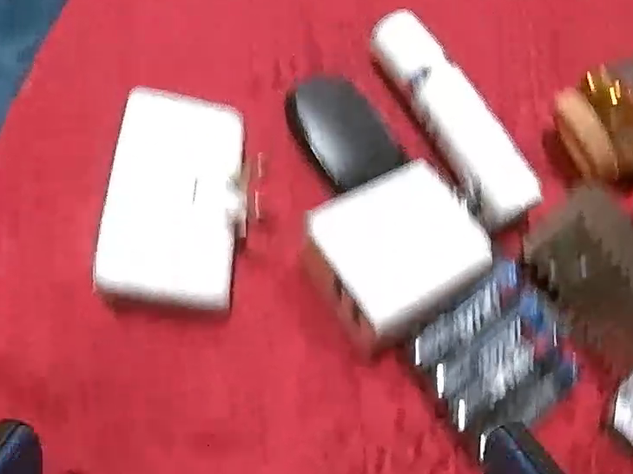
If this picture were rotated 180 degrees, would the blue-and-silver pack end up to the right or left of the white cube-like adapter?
left

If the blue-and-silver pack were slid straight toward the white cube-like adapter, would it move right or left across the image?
left

